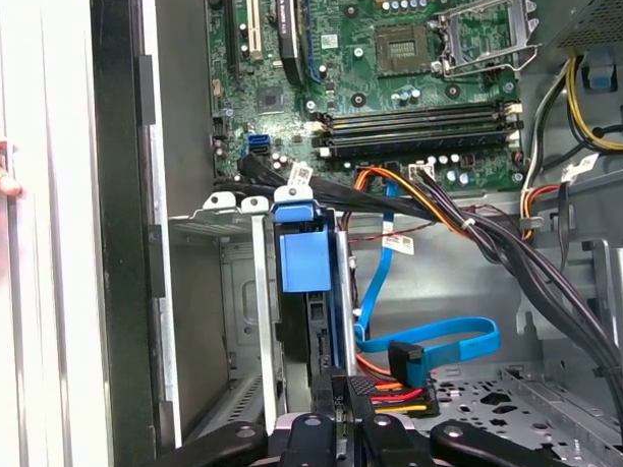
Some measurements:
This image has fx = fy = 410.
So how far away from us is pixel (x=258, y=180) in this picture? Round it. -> 28 cm
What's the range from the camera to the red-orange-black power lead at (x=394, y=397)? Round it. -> 17 cm
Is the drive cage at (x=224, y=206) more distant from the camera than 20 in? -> No
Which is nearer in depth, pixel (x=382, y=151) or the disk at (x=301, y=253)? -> The disk at (x=301, y=253)
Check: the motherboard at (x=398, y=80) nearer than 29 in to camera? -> Yes
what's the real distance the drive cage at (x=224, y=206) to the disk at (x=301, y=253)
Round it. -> 4 cm
